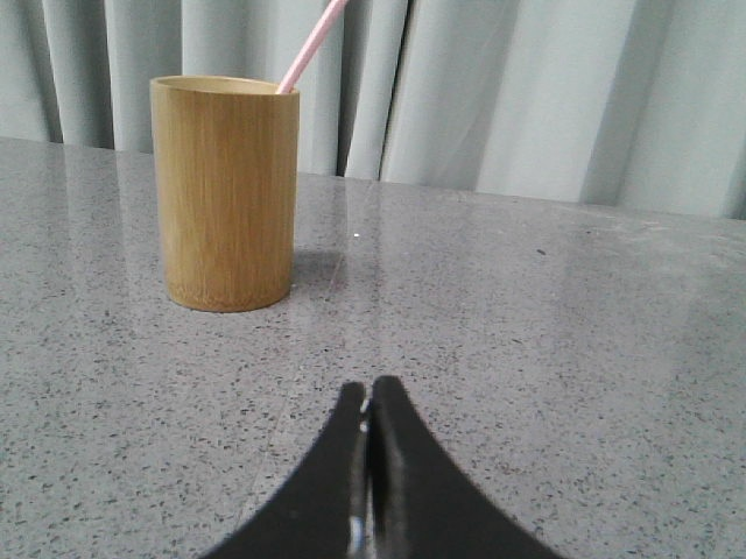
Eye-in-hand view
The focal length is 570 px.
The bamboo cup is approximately eight centimetres in width.
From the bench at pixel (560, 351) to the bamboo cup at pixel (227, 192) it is twenty-one centimetres.
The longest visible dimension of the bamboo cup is fifteen centimetres.
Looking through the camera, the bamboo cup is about thirty-one centimetres away.
